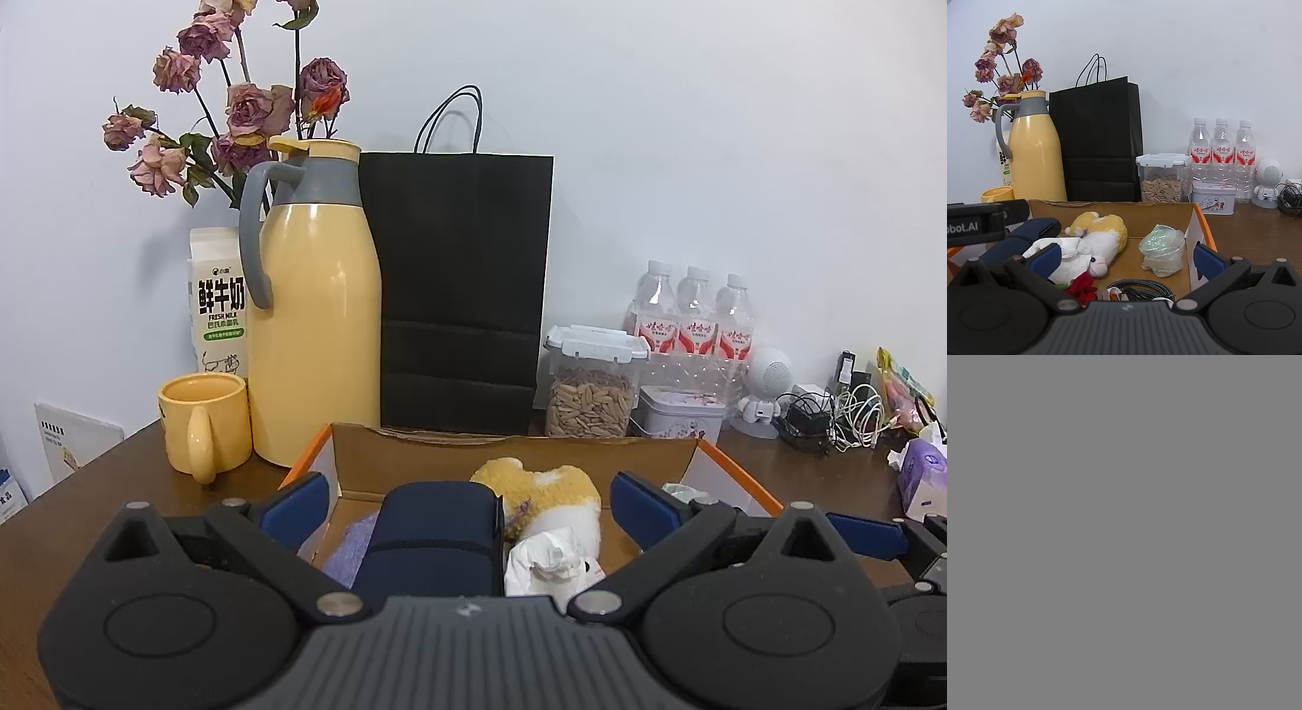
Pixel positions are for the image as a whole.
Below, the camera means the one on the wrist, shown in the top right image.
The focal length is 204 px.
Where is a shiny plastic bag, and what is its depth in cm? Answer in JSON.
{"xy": [1161, 252], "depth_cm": 24.4}
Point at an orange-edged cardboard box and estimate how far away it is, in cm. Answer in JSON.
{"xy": [1198, 218], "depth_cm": 28.2}
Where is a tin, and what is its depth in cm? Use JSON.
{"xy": [1214, 197], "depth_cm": 43.4}
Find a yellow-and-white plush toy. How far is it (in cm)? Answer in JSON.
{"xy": [1106, 234], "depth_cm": 28.1}
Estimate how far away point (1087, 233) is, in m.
0.298
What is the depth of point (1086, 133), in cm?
50.5
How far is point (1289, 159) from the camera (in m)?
0.457
